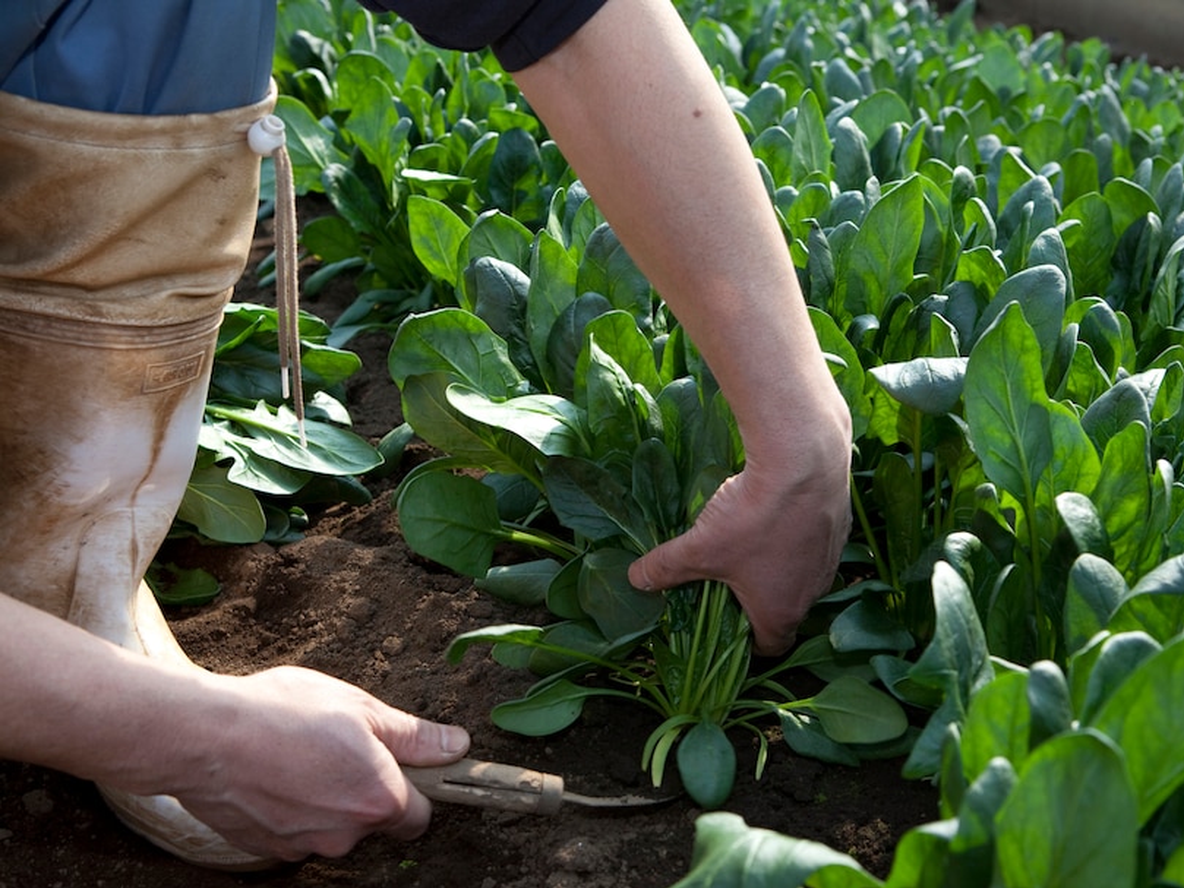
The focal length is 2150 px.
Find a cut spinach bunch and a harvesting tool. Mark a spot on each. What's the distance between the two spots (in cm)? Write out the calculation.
Cut spinach bunch: at (600, 514), depth: about 112.4 cm
Harvesting tool: at (512, 789), depth: about 104.6 cm
Difference in the image plane: about 13.8 cm
Depth difference = 112.4 - 104.6 = 7.8 cm
Distance = sqrt(difference in the image plane^2 + depth difference^2) = sqrt(13.8^2 + 7.8^2) = 15.9 cm
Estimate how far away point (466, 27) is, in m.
0.949
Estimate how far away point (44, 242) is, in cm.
103.9
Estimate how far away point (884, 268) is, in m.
1.202
